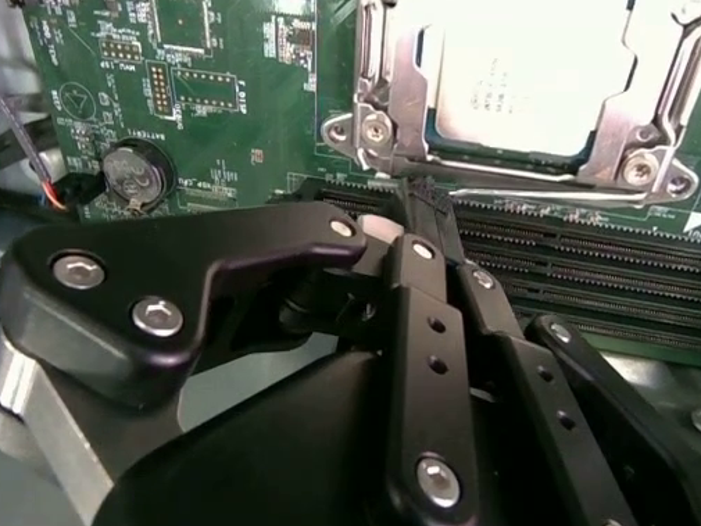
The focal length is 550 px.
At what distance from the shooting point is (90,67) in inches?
6.57

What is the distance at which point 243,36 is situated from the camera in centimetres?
14.9

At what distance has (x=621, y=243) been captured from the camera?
154 millimetres

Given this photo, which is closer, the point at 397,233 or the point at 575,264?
the point at 397,233

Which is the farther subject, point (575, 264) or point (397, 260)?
point (575, 264)

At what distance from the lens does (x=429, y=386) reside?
7.9 cm

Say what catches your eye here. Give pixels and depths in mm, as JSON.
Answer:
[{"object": "coin battery", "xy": [136, 172], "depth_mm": 178}, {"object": "cover", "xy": [407, 75], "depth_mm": 137}, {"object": "green board", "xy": [242, 39], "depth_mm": 150}, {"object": "thin metal rod", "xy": [560, 194], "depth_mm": 148}]

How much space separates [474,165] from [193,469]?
0.366ft

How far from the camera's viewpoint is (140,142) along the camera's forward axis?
17.6 centimetres

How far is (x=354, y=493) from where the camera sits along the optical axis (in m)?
0.066

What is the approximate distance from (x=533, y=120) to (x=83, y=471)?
4.70 inches

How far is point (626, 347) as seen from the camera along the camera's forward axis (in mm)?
176

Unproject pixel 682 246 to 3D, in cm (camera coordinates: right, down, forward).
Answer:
(9.4, -0.5, 15.0)

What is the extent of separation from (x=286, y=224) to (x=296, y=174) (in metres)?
0.066

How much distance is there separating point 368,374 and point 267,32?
102mm

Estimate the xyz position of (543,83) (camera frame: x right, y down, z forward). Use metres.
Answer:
(0.047, -0.043, 0.129)

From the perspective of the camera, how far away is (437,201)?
0.146 m

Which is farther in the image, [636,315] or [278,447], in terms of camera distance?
[636,315]
